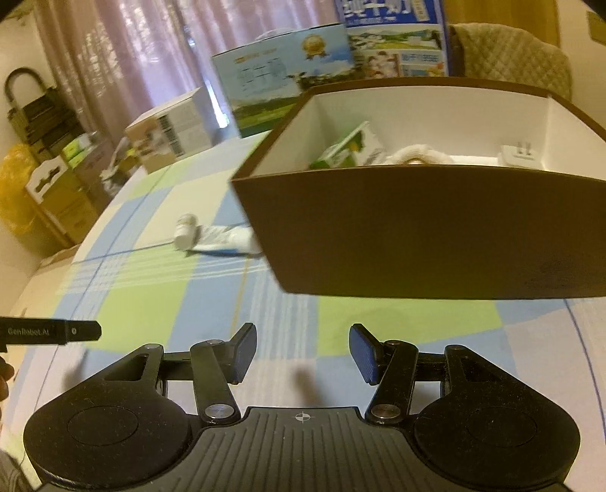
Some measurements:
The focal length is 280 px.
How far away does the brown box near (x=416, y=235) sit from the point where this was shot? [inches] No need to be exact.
7
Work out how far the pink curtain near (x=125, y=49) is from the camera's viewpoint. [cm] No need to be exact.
104
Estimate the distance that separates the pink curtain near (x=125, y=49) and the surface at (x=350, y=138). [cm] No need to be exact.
168
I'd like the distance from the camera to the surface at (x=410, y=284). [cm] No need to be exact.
21
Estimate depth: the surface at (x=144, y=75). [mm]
1184
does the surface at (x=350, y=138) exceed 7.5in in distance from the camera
yes
